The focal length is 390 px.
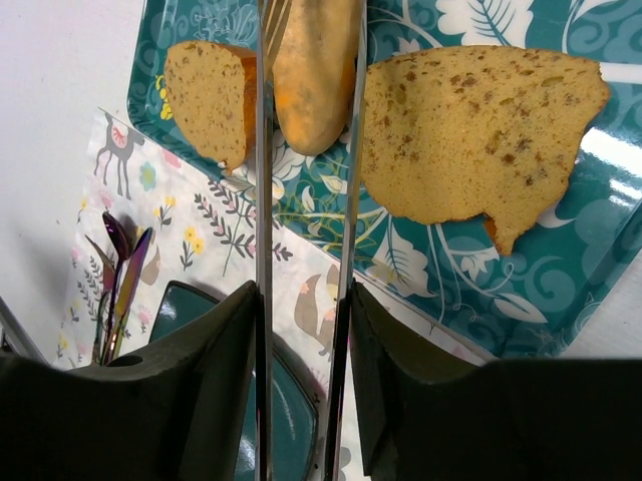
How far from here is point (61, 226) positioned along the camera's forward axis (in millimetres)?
475

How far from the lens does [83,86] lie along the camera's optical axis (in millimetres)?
414

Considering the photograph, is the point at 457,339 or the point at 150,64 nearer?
the point at 457,339

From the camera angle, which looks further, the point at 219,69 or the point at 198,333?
the point at 219,69

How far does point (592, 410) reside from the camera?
3.1cm

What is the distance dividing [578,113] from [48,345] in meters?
0.64

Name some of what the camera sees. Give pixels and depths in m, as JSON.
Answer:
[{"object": "roll", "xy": [316, 70], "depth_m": 0.211}]

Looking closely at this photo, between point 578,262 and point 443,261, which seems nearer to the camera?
point 578,262

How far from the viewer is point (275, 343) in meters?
0.30

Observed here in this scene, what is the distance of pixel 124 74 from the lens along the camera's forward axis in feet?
1.22

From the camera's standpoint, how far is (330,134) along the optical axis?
22.6cm

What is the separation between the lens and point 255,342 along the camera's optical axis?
0.13 m

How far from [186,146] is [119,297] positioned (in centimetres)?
18.9

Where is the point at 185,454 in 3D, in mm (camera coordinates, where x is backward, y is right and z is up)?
(-70, -24, -37)

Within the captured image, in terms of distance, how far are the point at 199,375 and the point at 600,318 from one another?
7.56 inches

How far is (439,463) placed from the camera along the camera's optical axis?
0.05 meters

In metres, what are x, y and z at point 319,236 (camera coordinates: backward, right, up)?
(-0.254, -0.001, 0.006)

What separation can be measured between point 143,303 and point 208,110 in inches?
8.77
